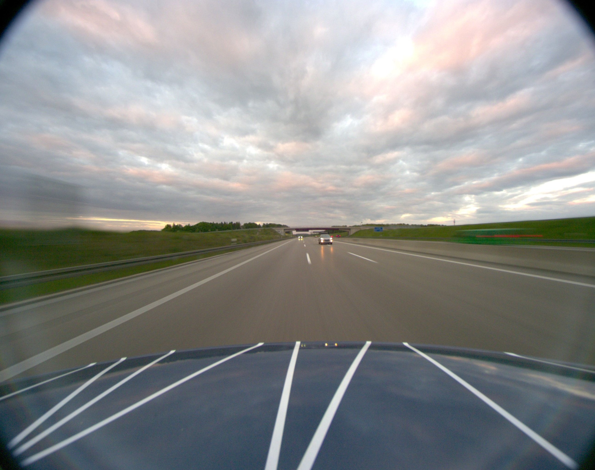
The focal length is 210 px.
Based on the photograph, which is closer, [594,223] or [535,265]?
[535,265]

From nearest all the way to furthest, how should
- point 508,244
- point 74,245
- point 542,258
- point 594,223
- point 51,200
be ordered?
1. point 51,200
2. point 542,258
3. point 74,245
4. point 508,244
5. point 594,223

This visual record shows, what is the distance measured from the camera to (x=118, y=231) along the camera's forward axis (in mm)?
13614

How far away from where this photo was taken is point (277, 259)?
1457 centimetres

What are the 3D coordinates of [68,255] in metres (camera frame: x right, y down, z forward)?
(-10.25, 0.83, 9.30)

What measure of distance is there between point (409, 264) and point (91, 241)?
16890 millimetres

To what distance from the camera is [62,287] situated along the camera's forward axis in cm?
693

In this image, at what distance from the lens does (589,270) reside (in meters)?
6.43

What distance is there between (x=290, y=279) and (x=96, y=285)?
22.7 ft

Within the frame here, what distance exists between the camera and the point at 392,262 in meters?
11.6

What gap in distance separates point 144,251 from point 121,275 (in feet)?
17.2

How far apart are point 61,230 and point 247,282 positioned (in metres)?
6.45

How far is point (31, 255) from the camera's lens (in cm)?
812

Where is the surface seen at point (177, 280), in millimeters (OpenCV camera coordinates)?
(-4898, 1729, 8471)

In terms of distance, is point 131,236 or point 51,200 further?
point 131,236

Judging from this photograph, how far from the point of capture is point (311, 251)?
20.9 m

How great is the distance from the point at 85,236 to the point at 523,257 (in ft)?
67.9

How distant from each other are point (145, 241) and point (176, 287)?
31.9 feet

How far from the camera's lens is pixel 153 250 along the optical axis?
1423 cm

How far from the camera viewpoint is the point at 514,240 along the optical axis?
15.9 m

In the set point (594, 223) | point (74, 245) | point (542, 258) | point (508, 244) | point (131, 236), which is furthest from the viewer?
point (594, 223)

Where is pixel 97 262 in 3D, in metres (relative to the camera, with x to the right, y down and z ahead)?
(-9.65, 1.20, 10.01)

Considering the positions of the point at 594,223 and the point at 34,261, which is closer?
the point at 34,261
